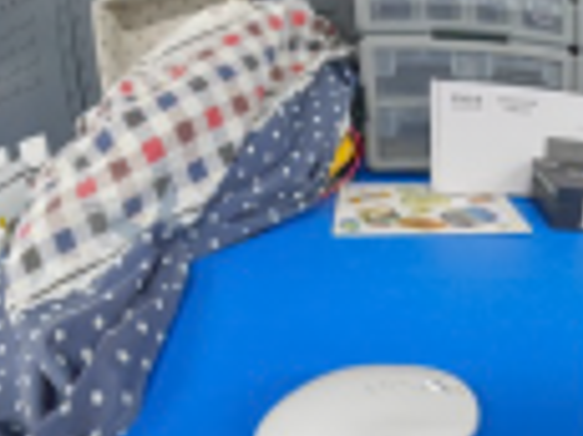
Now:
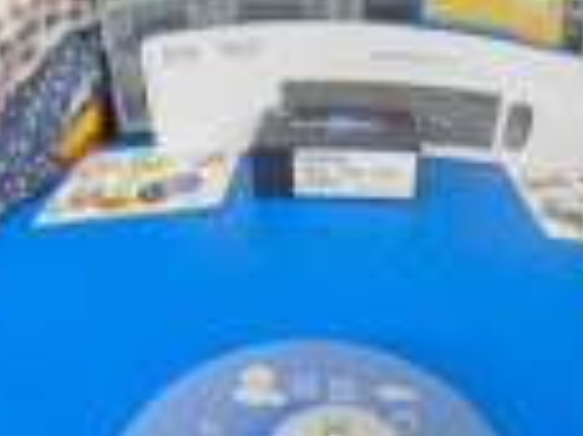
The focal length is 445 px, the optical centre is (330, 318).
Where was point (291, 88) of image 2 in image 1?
[554, 144]
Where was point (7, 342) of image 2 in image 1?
[402, 330]
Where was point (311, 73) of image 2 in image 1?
[569, 134]
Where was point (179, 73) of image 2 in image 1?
[466, 117]
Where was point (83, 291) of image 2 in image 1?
[463, 289]
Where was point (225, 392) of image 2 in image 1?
out of view
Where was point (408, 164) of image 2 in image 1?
out of view
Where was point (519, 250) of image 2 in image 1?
out of view
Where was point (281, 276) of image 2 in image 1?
out of view
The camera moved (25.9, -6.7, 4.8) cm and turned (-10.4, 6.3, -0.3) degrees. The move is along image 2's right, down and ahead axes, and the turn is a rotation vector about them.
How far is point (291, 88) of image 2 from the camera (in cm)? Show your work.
Match in image 1: (554, 144)
Lens distortion: too large to triangulate
Depth by eye ≈ 39.0 cm
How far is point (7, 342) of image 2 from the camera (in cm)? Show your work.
Match in image 1: (402, 330)
Lens distortion: too large to triangulate
Depth by eye ≈ 26.7 cm
